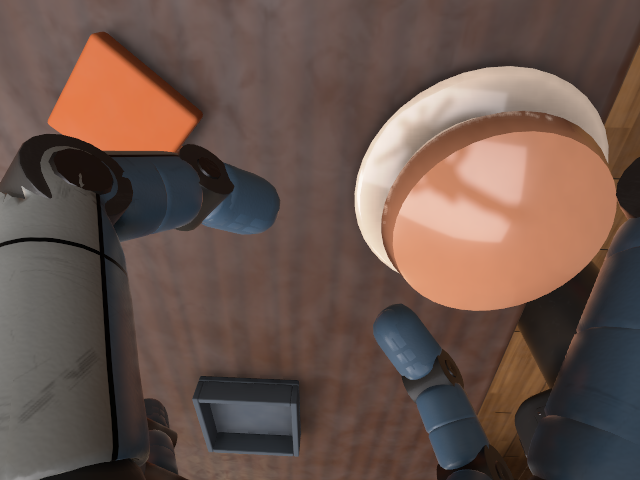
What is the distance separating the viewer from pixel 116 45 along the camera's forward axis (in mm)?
278

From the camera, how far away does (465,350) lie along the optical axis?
1.524 feet

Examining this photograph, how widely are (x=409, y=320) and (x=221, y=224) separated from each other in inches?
2.95

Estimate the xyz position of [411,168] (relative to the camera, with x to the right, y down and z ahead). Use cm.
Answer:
(6.5, -5.1, 26.8)

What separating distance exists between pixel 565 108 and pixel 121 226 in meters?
0.319

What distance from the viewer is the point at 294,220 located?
0.369 metres

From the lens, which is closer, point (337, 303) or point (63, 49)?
point (63, 49)

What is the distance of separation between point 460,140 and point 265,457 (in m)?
0.611

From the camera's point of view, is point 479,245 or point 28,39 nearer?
point 479,245

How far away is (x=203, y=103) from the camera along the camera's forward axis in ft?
1.014

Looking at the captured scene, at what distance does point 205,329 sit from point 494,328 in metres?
0.345

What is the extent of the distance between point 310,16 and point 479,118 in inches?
5.49

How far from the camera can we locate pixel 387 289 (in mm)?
414

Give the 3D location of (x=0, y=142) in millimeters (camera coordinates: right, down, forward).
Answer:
(-284, -87, 336)

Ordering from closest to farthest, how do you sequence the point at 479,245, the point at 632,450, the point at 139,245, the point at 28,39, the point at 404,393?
the point at 632,450, the point at 479,245, the point at 28,39, the point at 139,245, the point at 404,393

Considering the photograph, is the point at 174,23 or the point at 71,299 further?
the point at 174,23

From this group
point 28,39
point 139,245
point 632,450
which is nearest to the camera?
point 632,450

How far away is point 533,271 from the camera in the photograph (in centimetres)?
27.5

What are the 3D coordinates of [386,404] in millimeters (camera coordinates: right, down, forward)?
(94, 233, 536)

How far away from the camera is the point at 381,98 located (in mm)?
301

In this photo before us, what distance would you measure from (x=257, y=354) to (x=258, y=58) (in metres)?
0.349

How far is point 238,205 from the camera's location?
0.101 m

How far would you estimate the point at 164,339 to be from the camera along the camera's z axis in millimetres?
478
